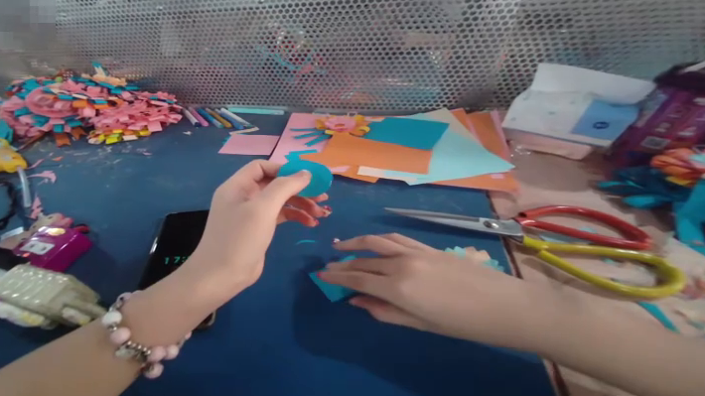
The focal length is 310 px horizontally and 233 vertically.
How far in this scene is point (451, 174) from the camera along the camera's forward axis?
0.434m

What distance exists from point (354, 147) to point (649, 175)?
13.17 inches

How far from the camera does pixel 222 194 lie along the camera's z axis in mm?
202

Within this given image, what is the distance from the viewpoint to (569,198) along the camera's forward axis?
0.432 meters

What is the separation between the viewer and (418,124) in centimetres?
54.1

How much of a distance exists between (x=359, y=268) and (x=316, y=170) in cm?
11.0

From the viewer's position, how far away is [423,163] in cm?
45.4

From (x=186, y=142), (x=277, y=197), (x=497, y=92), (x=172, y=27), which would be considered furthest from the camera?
(x=172, y=27)

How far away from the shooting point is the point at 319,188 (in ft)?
0.730

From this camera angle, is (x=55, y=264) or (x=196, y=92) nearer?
(x=55, y=264)

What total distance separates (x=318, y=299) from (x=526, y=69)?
1.735 ft

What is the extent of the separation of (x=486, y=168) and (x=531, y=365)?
276 millimetres

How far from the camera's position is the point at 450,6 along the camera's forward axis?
1.717 ft

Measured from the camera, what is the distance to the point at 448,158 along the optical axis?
0.463m

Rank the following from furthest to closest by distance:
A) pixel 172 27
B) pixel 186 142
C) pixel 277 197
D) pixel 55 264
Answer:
pixel 172 27, pixel 186 142, pixel 55 264, pixel 277 197

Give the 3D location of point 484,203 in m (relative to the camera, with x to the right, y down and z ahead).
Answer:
(0.145, 0.004, 0.408)

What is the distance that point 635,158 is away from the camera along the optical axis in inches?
18.67

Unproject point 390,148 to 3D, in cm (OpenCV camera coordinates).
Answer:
(5.4, -9.7, 48.0)

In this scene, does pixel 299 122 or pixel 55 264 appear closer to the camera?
pixel 55 264

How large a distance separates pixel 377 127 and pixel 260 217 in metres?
0.396

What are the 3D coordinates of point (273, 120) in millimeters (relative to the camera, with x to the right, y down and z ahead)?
(-147, -192, 555)

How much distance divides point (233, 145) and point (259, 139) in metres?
0.046
